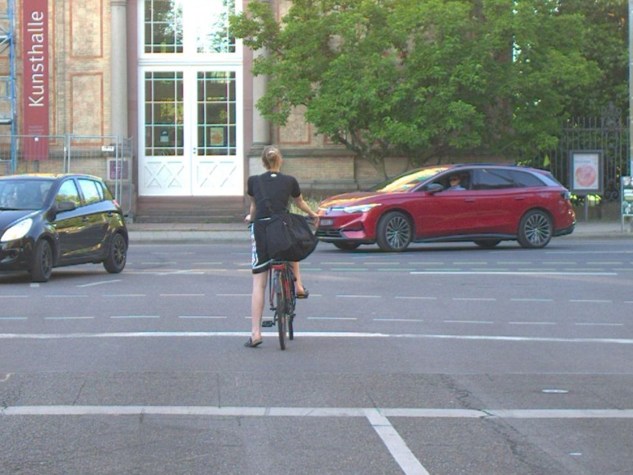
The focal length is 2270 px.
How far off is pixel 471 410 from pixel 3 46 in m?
43.0

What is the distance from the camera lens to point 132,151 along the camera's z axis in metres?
56.2

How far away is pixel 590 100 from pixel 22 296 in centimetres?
3552

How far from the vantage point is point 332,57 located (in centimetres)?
5304

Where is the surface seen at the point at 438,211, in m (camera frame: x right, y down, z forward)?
(2.14, -0.46, 40.03)

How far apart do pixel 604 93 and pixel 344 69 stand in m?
9.20

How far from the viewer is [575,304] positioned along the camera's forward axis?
27163 millimetres

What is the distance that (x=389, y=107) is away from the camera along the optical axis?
52215 millimetres

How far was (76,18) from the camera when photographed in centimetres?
5661

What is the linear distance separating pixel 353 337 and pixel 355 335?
27 centimetres

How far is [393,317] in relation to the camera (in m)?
24.0

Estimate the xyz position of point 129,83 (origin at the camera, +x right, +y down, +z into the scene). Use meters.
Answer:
(-4.69, -3.83, 56.60)

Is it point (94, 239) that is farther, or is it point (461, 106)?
point (461, 106)

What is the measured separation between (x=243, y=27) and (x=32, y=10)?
210 inches

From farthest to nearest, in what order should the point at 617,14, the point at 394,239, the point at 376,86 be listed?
the point at 617,14
the point at 376,86
the point at 394,239

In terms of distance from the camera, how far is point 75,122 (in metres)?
56.7

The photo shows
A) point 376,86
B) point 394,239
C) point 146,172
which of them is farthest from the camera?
point 146,172

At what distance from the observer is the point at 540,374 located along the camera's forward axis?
1747 centimetres

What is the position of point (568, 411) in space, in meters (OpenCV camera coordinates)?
(1.66, 1.14, 15.00)

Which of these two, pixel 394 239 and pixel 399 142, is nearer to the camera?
pixel 394 239

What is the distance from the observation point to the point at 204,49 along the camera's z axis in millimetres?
57081

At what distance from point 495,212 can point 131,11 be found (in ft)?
60.8

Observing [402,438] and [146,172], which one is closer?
[402,438]
